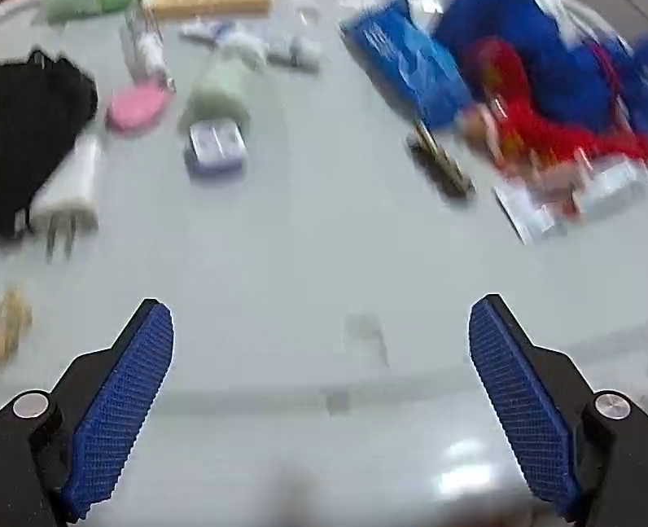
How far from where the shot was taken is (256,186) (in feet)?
0.951

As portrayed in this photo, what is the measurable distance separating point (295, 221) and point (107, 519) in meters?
0.183

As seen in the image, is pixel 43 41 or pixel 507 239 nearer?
pixel 507 239

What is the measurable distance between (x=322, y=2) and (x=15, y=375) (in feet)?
1.233

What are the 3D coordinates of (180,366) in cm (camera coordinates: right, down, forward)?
(-6.6, 4.9, 22.6)

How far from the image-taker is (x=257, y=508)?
0.632ft

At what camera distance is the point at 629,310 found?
0.841 ft

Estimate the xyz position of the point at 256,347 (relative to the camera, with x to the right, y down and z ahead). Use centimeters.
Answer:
(-3.2, 4.0, 23.5)

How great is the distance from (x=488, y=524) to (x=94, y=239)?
250mm

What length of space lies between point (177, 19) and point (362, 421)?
339 millimetres

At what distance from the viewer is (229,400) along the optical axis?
22.0 centimetres

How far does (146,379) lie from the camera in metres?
0.101

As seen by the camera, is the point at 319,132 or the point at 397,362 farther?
the point at 319,132

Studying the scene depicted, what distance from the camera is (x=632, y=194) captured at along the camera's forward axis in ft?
1.011

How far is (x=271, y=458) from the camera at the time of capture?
0.207 meters

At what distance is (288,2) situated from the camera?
395 millimetres

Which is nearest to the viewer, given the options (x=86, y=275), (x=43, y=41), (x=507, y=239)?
(x=86, y=275)

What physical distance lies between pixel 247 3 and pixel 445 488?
0.373 metres

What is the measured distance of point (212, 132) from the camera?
294 millimetres

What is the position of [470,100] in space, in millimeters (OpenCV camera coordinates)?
(104, -112, 329)

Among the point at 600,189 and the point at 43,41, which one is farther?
the point at 43,41

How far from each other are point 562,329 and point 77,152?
0.288 metres

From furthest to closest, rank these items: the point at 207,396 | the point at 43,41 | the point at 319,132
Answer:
the point at 43,41 > the point at 319,132 > the point at 207,396
